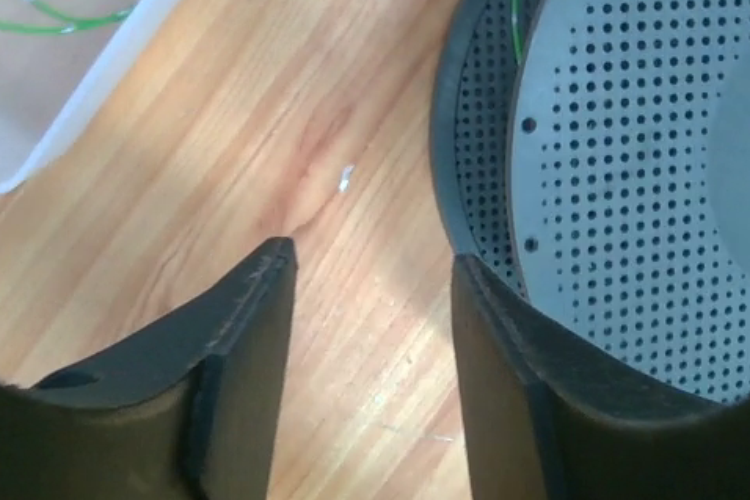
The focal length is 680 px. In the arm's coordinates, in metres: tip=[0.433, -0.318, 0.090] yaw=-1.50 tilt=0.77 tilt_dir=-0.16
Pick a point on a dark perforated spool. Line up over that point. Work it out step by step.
Dark perforated spool: at (476, 72)
Going straight down, the gripper lands at: (325, 201)
Offset right in the image ≈ 0.049 m
Offset up in the image ≈ 0.043 m
Image right, in the arm's axes = (cos(yaw), sin(yaw)) = (cos(-1.50), sin(-1.50)) = (0.071, -0.997)
Image up, in the arm's axes = (-sin(yaw), cos(yaw)) = (0.997, 0.071)
Move = offset right · image right + offset up · image up = 0.049 · (0.071, -0.997) + 0.043 · (0.997, 0.071) = (0.046, -0.046) m
Goal = tip + move = (0.433, -0.318) + (0.046, -0.046) = (0.479, -0.364) m
Distance to move = √(0.046² + (-0.046)²) = 0.065 m
Lined up before the move (within 0.02 m)? 0.065 ≥ 0.02, so no
